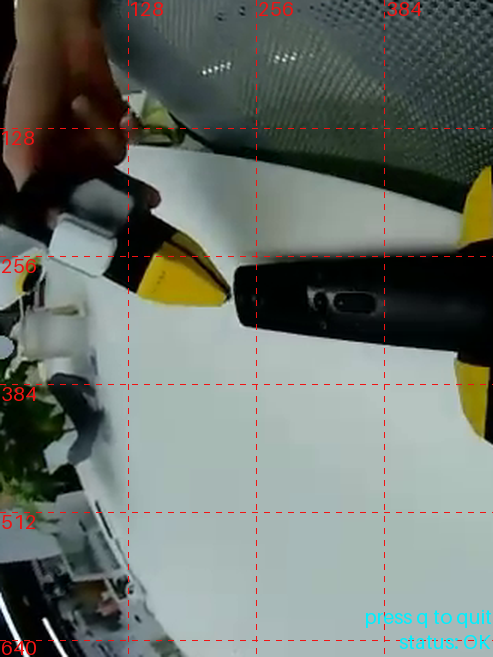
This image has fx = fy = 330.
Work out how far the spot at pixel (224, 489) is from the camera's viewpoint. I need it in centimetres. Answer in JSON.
{"value_cm": 26.8}

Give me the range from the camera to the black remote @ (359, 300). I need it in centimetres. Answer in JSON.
{"value_cm": 12.5}

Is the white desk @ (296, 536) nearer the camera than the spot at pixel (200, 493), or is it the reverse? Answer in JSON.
{"value": "white desk @ (296, 536)"}

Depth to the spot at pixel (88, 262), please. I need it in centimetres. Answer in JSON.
{"value_cm": 14.2}

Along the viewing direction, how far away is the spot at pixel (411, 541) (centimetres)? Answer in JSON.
{"value_cm": 13.7}

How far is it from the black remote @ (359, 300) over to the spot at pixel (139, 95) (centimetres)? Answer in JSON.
{"value_cm": 113.1}

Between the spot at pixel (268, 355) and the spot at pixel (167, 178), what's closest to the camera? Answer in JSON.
{"value": "spot at pixel (268, 355)"}

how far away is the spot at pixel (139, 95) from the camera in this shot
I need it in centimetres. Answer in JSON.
{"value_cm": 86.7}

